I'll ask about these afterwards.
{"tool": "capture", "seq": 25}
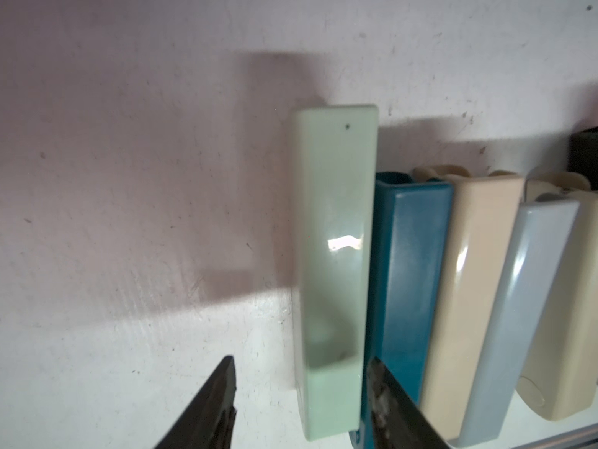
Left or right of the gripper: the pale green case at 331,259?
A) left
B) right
B)
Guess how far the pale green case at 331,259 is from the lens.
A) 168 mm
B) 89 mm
B)
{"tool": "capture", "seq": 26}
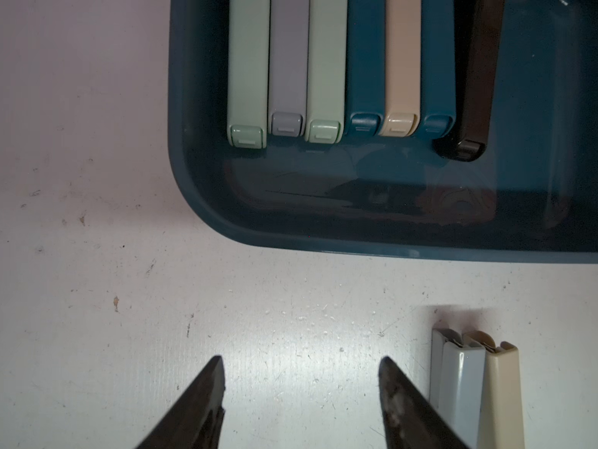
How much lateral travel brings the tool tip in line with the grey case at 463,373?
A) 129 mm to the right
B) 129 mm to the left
A)
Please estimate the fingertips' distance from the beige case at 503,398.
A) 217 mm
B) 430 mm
A)
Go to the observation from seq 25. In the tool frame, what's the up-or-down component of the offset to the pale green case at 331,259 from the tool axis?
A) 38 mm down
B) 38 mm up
B)
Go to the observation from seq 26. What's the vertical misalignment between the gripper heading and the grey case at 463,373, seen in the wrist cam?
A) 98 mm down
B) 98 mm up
A)
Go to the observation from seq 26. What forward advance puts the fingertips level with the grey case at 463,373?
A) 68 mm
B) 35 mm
A)
